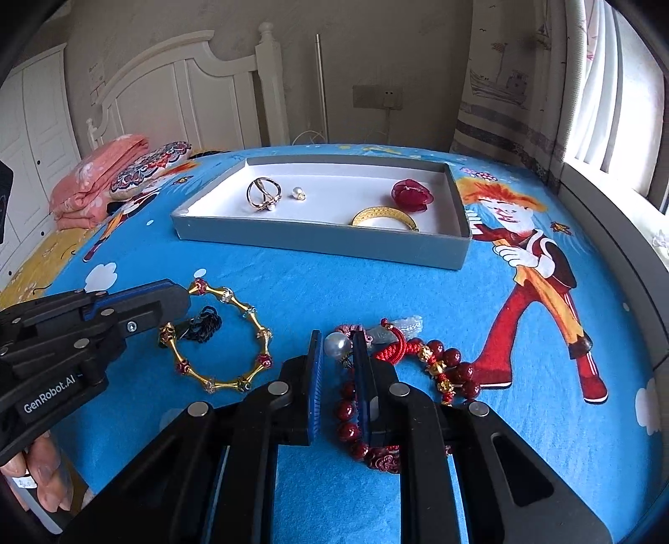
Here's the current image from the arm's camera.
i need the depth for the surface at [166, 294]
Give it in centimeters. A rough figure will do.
Around 11 cm.
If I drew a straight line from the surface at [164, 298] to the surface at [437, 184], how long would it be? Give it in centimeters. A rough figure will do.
Around 32 cm.
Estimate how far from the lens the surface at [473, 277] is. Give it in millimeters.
Around 187 mm.
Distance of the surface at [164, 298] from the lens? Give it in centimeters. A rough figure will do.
Around 11 cm.
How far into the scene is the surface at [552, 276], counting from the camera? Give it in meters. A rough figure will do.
Around 0.18 m.
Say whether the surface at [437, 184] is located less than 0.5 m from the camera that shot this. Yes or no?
Yes.
